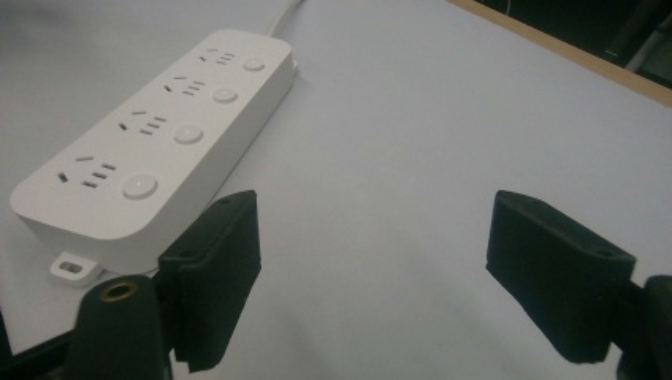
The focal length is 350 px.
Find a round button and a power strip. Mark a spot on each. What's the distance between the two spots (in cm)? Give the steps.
Round button: pixel (141, 186), depth ≈ 16.4 cm
Power strip: pixel (110, 201), depth ≈ 15.8 cm
Gap across the image ≈ 1.3 cm
Depth gap = 16.4 - 15.8 = 0.6 cm
Distance = √(gap across the image² + depth gap²) = √(1.3² + 0.6²) = 1.4 cm
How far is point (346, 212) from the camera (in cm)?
20.8
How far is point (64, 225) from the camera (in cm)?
14.7
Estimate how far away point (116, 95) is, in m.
0.259
